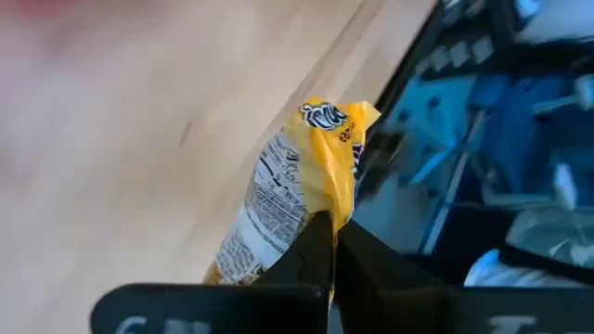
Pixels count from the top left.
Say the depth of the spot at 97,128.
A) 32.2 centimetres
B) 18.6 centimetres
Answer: B) 18.6 centimetres
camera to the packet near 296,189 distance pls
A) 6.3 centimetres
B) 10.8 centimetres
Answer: B) 10.8 centimetres
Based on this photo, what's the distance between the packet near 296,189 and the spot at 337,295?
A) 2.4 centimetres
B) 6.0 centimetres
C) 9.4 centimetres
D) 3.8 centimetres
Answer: D) 3.8 centimetres
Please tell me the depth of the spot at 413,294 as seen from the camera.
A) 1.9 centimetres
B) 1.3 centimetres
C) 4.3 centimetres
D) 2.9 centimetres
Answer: C) 4.3 centimetres
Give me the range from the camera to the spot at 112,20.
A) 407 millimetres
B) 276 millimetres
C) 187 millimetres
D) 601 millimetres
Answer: C) 187 millimetres
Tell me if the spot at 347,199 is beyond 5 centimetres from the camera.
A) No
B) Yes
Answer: B) Yes
